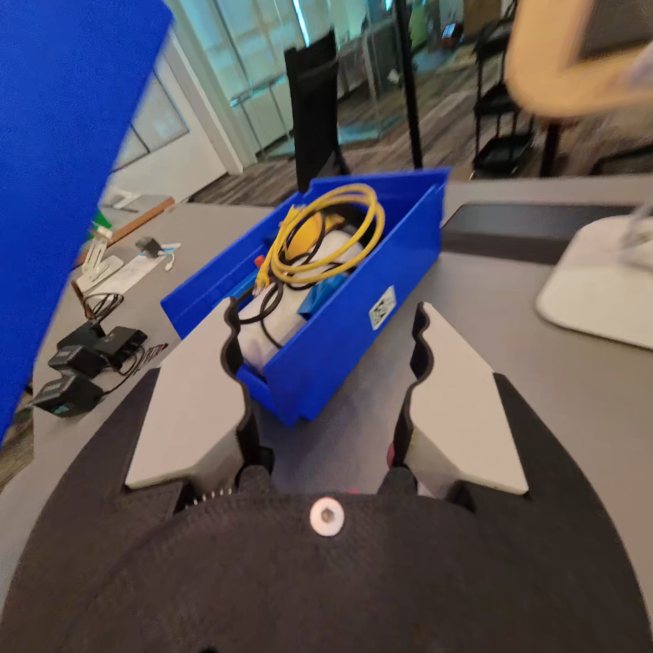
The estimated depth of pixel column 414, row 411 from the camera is 75 millimeters.
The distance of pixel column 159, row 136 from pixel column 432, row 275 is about 5302 millimeters.
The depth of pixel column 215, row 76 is 3941 millimeters.
